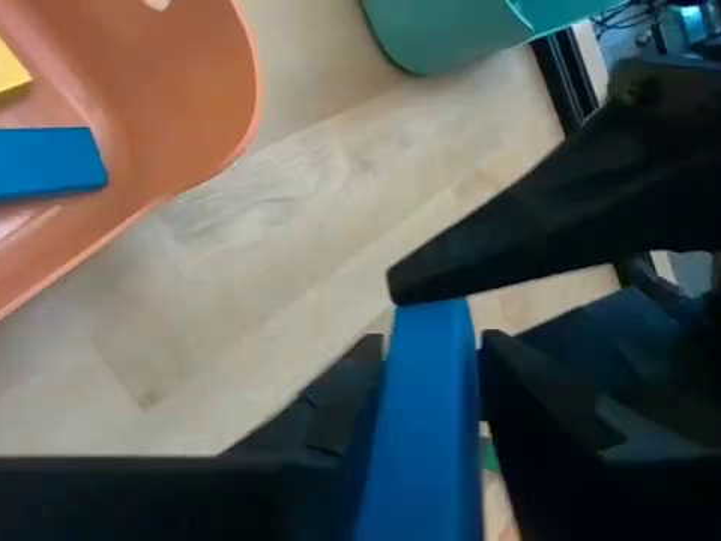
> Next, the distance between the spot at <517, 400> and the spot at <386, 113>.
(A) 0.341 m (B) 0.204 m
A
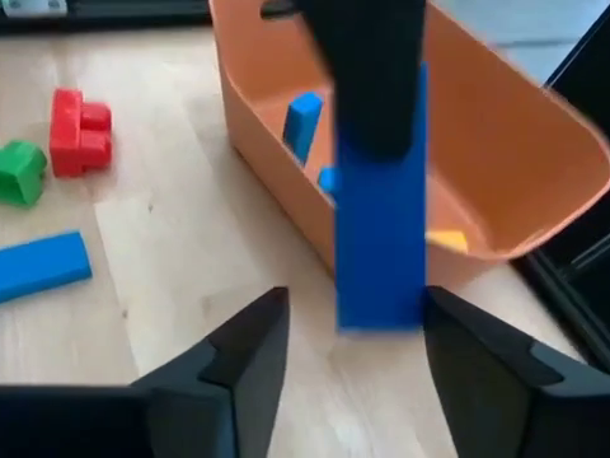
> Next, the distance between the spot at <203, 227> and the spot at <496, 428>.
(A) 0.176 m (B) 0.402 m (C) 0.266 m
C
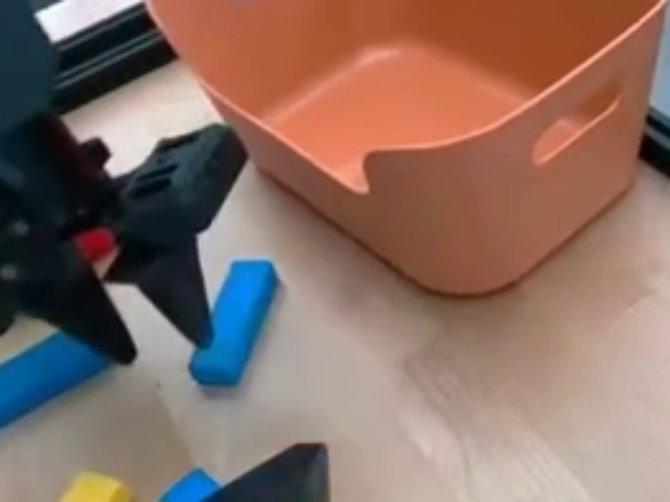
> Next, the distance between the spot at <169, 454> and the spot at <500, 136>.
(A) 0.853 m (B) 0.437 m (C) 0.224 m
C
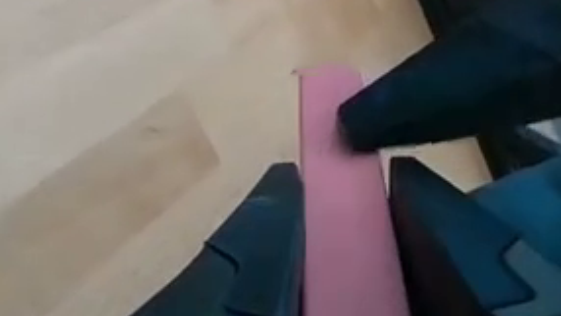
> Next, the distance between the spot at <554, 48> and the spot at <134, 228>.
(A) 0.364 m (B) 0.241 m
B
